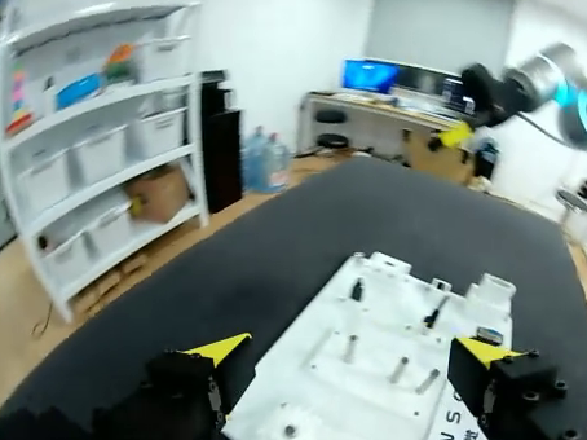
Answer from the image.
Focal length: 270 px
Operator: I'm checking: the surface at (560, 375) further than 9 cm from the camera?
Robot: yes
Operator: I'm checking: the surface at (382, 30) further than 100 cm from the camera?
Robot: yes
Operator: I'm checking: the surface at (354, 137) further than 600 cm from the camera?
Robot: no
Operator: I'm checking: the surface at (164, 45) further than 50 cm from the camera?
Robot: yes
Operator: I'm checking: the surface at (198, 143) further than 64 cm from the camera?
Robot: yes
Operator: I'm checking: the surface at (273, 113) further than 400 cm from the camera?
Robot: no
